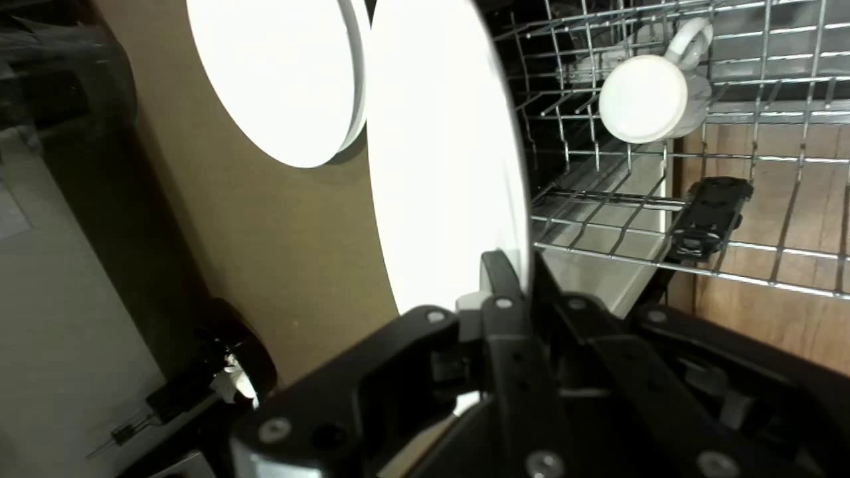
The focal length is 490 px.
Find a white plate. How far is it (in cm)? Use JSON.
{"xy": [273, 45], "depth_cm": 37.4}
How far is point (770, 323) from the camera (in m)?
1.186
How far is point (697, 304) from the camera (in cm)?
127.5
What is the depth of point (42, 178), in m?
0.713
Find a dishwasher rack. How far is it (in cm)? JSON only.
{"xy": [777, 62], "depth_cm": 49.3}
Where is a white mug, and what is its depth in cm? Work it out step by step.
Pixel: (656, 93)
Edges: (644, 54), (693, 130)
Size in pixels = sqrt((693 - 644)^2 + (130 - 54)^2) = 90 px
Physical size: about 9.1 cm
Distance from the camera = focal length * physical size / size in pixels = 490 * 9.1 / 90 = 49.5 cm
